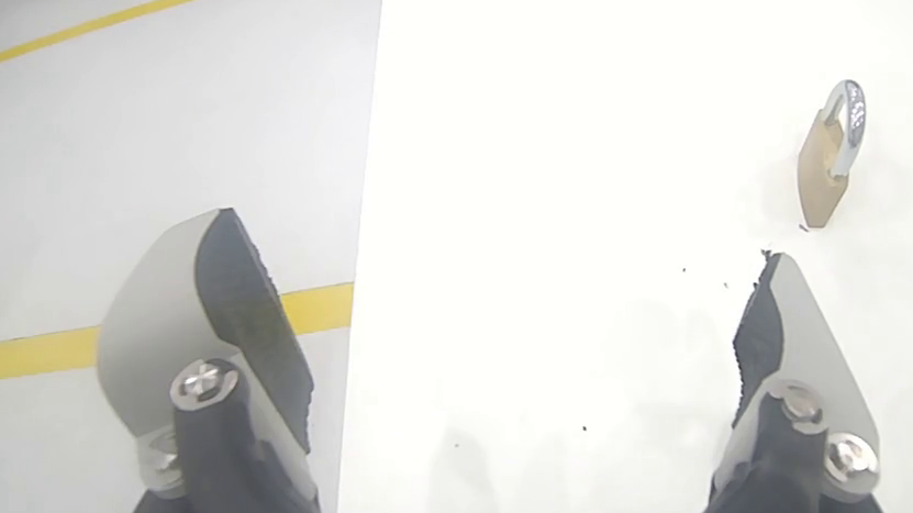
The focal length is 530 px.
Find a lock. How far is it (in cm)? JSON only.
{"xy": [825, 174], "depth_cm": 23.2}
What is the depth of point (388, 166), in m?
0.325
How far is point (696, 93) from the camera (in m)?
0.305
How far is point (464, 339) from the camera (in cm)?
25.4
